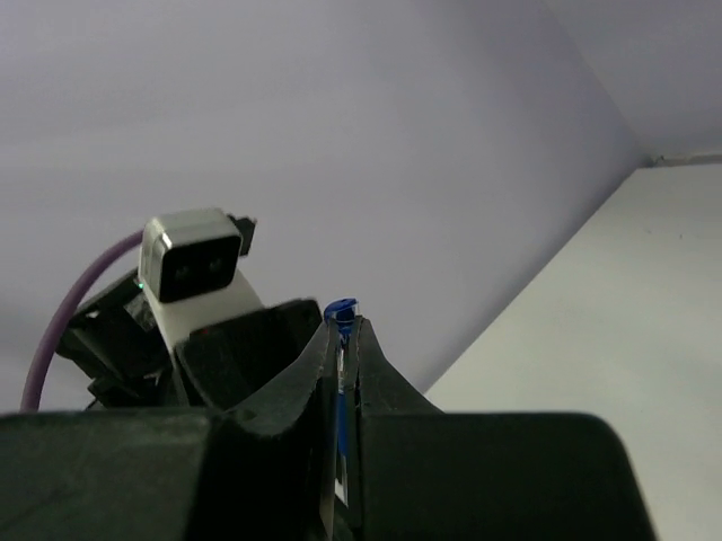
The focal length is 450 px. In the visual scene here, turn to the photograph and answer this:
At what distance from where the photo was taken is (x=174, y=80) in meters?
0.569

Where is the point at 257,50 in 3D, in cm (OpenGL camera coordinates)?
(-14.0, 29.7, -58.7)

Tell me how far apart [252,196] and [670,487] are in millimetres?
553

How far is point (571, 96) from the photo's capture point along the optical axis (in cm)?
69.9

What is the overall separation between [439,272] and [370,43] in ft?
1.148

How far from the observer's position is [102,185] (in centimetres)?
57.3

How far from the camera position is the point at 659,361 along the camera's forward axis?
446mm

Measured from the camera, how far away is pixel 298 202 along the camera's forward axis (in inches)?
25.20

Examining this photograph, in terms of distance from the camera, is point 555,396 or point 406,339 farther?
point 406,339

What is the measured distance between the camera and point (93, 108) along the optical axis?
0.553 metres

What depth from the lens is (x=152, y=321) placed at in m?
0.256

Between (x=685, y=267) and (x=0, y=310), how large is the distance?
846mm

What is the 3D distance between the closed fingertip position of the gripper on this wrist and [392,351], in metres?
0.580

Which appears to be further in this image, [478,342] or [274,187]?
[478,342]

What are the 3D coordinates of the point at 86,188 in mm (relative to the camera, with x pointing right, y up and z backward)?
(-357, 110, -569)

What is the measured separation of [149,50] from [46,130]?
161 mm

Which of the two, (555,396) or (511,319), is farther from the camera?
(511,319)

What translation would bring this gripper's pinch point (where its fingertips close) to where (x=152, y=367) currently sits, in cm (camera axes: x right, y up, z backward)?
(-12.0, -3.7, -11.6)

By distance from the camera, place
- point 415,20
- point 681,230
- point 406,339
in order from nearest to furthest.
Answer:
point 681,230, point 415,20, point 406,339

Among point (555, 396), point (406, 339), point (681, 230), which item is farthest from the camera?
point (406, 339)

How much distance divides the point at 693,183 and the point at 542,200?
20.1 cm

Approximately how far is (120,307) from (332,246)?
1.399 feet

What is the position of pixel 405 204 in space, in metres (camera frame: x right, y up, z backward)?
(0.064, 0.105, -0.676)

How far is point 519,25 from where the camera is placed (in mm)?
659

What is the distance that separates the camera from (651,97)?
25.86 inches

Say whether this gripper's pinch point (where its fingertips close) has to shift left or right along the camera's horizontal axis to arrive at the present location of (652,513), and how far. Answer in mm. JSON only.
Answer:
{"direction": "right", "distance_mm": 237}

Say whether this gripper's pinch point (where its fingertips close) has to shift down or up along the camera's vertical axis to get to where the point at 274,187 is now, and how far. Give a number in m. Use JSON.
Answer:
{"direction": "up", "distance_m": 0.141}
